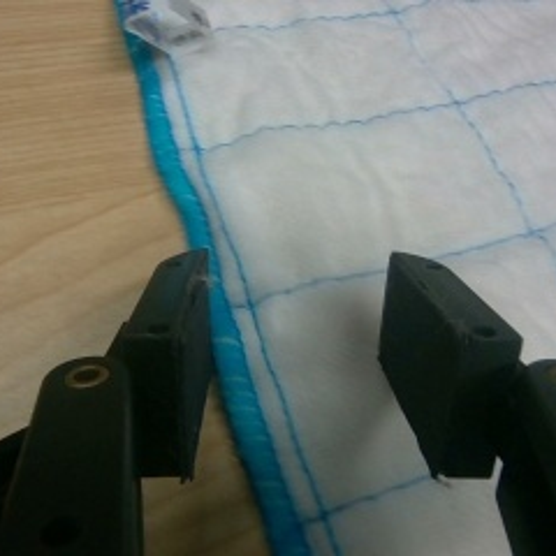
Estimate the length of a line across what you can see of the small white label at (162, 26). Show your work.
Actual span ~ 2.6 cm
Edge pixels: (126, 26), (209, 26)
Span in pixels = 209 - 126 = 83 px
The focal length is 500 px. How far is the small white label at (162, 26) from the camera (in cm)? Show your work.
Distance from the camera = focal length * actual span / span in pixels = 500 * 2.6 / 83 = 15.7 cm
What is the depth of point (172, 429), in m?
0.072
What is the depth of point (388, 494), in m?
0.096
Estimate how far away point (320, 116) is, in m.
0.145
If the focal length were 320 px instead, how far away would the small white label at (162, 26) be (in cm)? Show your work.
Distance from the camera = focal length * actual span / span in pixels = 320 * 2.6 / 83 = 10.0 cm
